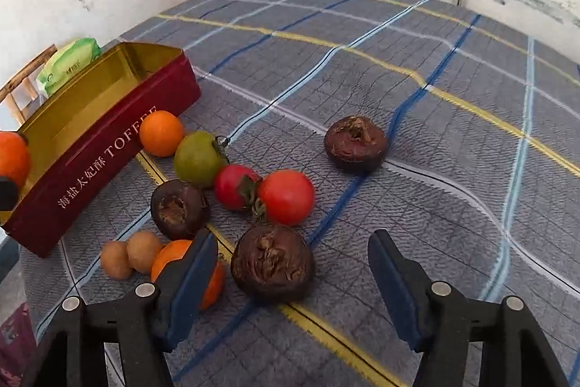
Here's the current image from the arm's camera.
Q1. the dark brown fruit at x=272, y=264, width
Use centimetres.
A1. 4.0 centimetres.

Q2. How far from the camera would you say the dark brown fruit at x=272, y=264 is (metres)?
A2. 0.120 metres.

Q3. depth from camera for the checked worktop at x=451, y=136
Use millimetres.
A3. 184 millimetres.

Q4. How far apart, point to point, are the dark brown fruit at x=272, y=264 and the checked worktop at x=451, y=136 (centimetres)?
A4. 15.9 centimetres.

